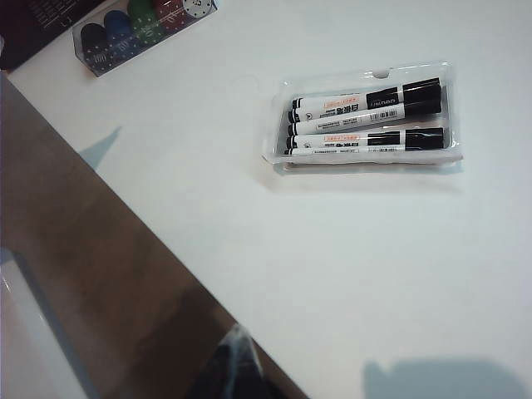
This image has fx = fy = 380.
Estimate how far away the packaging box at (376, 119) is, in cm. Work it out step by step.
Physical span ≈ 17.4 cm
Endpoints: (268, 131), (454, 111)
Apparent span = √((454 − 268)² + (131 − 111)²) = 187 px
Depth = focal length × physical span ÷ apparent span = 380 × 17.4 ÷ 187 = 35.4 cm
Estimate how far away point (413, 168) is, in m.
0.34
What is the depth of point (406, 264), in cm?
30.5
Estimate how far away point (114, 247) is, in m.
0.40
